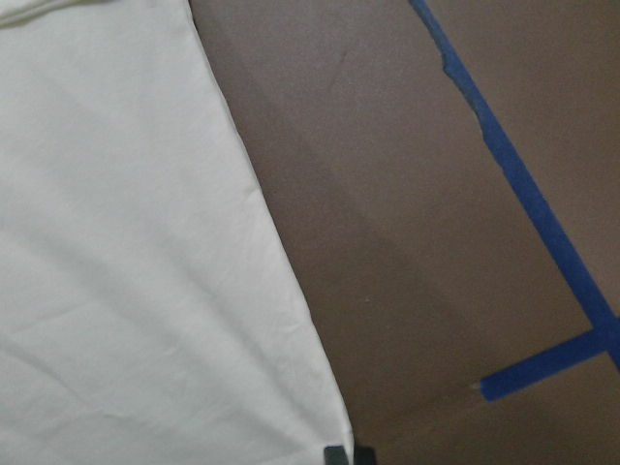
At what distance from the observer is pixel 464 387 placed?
0.195 m

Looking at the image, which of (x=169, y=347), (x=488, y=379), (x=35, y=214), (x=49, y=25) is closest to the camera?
(x=488, y=379)

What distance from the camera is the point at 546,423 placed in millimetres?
187

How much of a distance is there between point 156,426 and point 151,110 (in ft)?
0.533

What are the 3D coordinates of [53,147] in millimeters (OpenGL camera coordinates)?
(-145, 47, -251)

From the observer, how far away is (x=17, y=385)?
22.8 cm

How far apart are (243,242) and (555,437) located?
16.1cm

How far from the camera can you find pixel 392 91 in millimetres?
226

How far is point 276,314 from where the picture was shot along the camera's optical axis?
0.687 feet

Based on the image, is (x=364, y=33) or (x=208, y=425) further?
(x=364, y=33)

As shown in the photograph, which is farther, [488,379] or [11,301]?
[11,301]

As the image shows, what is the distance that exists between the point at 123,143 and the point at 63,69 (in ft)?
0.210

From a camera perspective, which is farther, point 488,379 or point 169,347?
point 169,347

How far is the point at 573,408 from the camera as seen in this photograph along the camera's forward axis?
0.187m

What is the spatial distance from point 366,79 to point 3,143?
0.687ft

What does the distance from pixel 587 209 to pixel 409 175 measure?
0.262ft

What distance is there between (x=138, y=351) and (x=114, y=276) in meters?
0.041

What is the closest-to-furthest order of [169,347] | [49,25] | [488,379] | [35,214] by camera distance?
[488,379], [169,347], [35,214], [49,25]

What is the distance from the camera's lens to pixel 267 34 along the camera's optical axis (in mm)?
243

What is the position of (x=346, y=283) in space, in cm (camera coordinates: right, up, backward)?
(1.7, -2.5, -21.2)

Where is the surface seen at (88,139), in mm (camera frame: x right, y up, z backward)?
(-124, 51, -248)

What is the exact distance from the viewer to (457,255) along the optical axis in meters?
0.206

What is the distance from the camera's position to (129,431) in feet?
0.701
